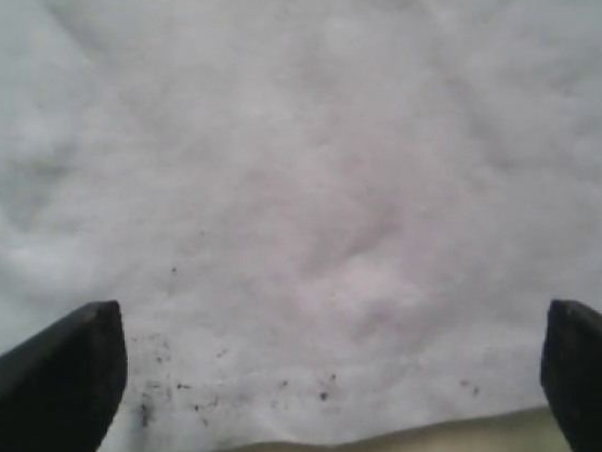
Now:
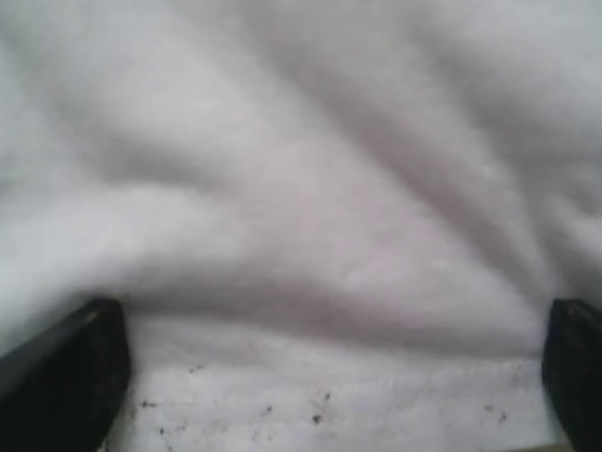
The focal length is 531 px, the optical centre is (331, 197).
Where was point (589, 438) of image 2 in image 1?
on the gripper
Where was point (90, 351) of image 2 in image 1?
on the gripper
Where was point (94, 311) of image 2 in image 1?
on the gripper
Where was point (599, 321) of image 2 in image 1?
on the gripper
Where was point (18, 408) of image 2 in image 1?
on the gripper
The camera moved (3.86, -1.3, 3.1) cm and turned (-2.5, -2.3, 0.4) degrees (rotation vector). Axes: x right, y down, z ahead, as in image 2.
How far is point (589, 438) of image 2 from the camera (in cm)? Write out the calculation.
Same point in image 1: it moves with the camera, so can't triangulate
Depth ~ 10.1 cm
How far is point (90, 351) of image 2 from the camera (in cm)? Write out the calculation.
Same point in image 1: it moves with the camera, so can't triangulate
Depth ~ 10.2 cm
